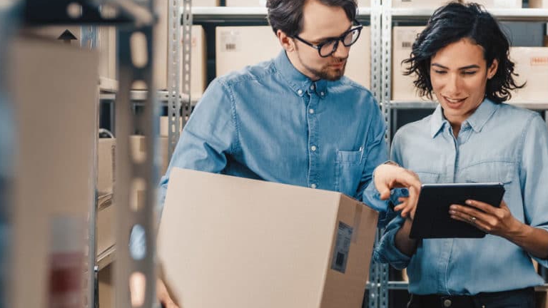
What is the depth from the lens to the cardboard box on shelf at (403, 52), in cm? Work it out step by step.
Opposite edges: (406, 26), (409, 101)
True span parallel to the image plane ≈ 33.3 cm
Span in pixels = √((409 - 406)² + (101 - 26)²) = 75 px
Focal length ≈ 640 px
Depth = focal length × true span / span in pixels = 640 × 33.3 / 75 = 284.2 cm
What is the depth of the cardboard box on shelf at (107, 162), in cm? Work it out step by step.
Opposite edges: (106, 138), (105, 193)
True span parallel to the image plane ≈ 19.2 cm
Span in pixels = √((106 - 105)² + (193 - 138)²) = 55 px
Depth = focal length × true span / span in pixels = 640 × 19.2 / 55 = 223.4 cm
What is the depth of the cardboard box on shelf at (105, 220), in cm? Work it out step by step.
Opposite edges: (105, 194), (105, 251)
True span parallel to the image plane ≈ 20.5 cm
Span in pixels = 251 - 194 = 57 px
Depth = focal length × true span / span in pixels = 640 × 20.5 / 57 = 230.2 cm
